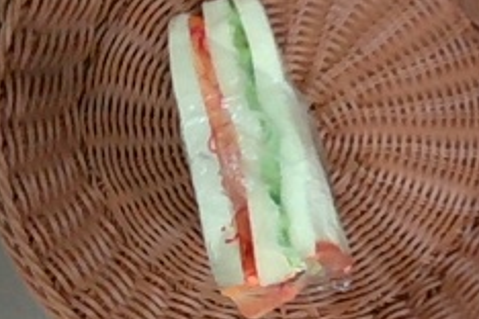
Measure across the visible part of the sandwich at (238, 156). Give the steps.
Real span: about 5.3 cm
Edge pixels: (191, 171), (311, 135)
Apparent span = sqrt((311 - 191)^2 + (171 - 135)^2) = 125 px
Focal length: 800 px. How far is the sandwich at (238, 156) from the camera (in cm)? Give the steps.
Distance from the camera = focal length * real span / apparent span = 800 * 5.3 / 125 = 33.9 cm
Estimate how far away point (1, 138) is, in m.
0.387
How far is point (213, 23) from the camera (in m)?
0.372
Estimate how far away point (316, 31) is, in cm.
39.7
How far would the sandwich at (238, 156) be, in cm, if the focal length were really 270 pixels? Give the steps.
Distance from the camera = focal length * real span / apparent span = 270 * 5.3 / 125 = 11.4 cm
